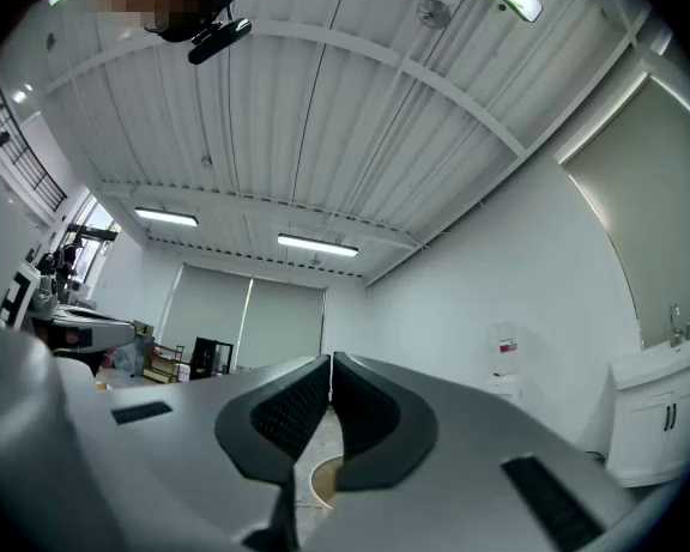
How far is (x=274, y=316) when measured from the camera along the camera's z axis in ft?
12.128

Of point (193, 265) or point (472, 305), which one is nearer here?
point (472, 305)

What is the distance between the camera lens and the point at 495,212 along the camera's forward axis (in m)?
1.648

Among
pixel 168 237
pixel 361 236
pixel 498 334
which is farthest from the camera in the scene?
pixel 168 237

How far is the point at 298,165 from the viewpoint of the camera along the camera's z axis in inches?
66.85

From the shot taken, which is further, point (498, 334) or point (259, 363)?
point (259, 363)

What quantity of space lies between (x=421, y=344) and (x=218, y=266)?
4201 mm

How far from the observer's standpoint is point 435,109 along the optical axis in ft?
3.599

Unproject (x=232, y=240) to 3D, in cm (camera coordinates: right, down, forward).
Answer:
(-213.0, -67.3, 305.4)

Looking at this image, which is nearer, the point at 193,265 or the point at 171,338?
the point at 171,338

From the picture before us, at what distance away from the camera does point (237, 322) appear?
3396 millimetres

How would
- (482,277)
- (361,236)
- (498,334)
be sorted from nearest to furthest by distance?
1. (498,334)
2. (482,277)
3. (361,236)

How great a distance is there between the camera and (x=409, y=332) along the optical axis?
2.803 m

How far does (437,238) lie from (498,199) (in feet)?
3.362

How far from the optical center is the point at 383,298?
369.6 centimetres

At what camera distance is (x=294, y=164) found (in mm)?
1684

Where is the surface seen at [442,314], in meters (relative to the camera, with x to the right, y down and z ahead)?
(1.290, 0.513, 2.238)

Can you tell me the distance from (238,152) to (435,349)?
3.332 metres

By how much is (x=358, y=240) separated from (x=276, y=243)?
4.928 feet

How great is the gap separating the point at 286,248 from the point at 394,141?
255.5 cm

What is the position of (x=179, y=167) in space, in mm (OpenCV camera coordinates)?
(-2027, -1325, 1495)

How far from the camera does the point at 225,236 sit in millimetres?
2935

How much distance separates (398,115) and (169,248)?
4.950 m
